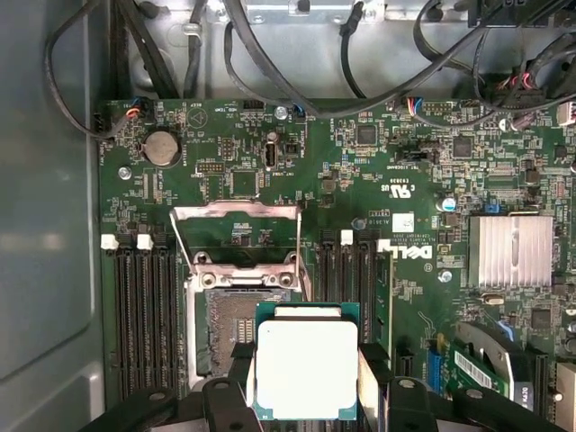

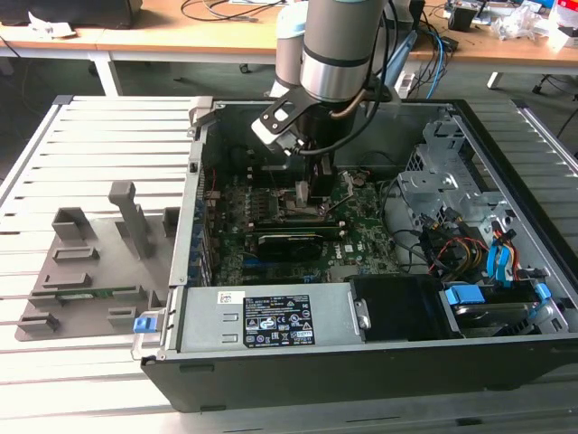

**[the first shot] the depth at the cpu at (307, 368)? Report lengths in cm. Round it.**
roughly 15 cm

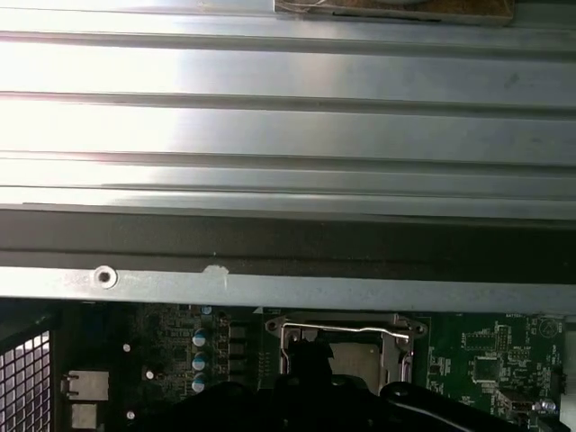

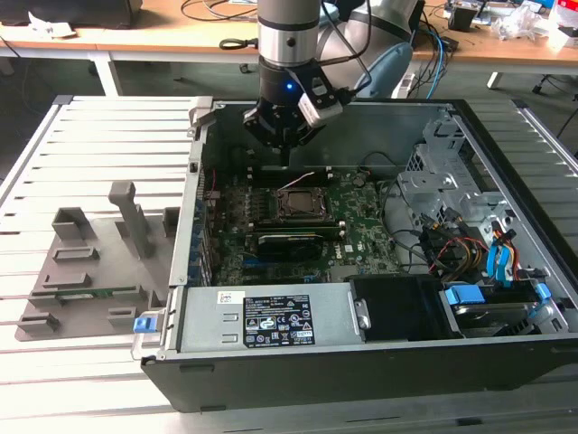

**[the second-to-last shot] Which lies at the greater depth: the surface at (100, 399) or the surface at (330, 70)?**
the surface at (330, 70)

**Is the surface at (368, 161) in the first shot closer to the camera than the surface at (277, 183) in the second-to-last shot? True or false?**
true

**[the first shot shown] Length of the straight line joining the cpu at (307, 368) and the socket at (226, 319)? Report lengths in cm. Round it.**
roughly 9 cm

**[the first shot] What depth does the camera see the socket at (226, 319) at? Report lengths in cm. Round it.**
roughly 22 cm

